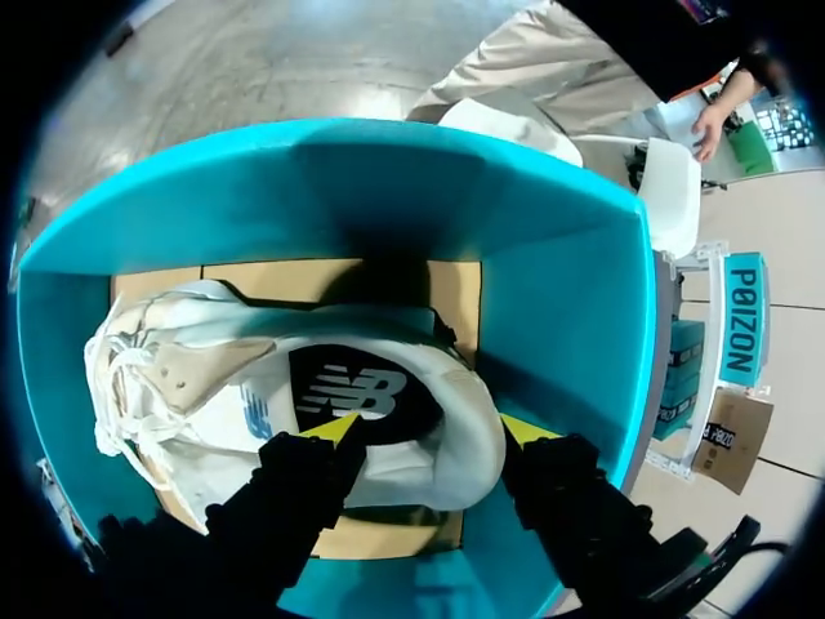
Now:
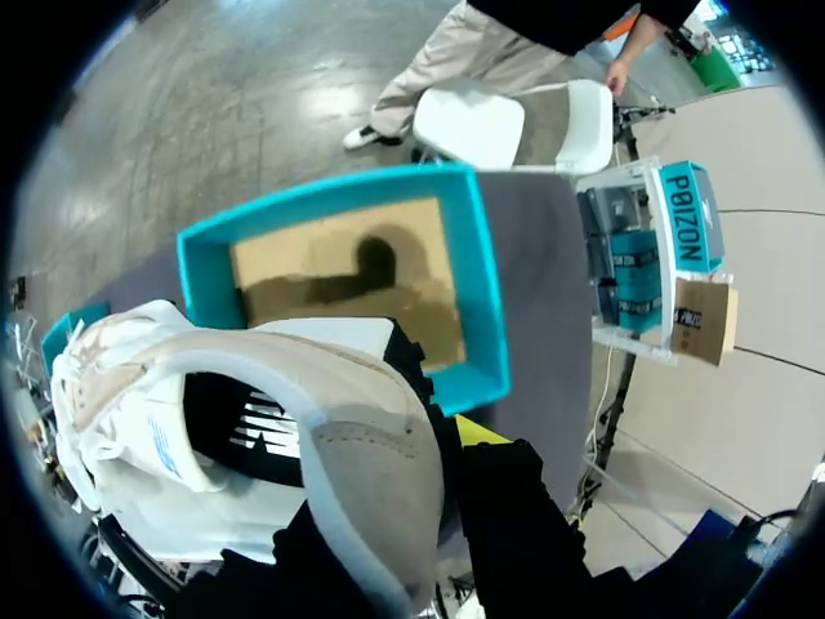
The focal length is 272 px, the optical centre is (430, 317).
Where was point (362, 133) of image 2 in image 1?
hidden
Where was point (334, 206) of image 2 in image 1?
[224, 246]
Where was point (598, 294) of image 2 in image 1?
hidden
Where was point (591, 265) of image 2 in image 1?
hidden
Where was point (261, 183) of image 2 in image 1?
hidden
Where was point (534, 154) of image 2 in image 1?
hidden
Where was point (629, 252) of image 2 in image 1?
[669, 348]
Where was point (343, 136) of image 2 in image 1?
hidden
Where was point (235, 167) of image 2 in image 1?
hidden
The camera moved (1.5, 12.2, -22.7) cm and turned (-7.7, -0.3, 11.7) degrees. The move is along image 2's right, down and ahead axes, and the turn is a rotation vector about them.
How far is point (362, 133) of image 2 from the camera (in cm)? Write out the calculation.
Match in image 1: hidden, so can't triangulate
Estimated depth ~ 99.3 cm
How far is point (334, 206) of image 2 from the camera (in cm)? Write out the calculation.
Match in image 1: (224, 246)
Lens distortion: too large to triangulate
Estimated depth ~ 33.4 cm
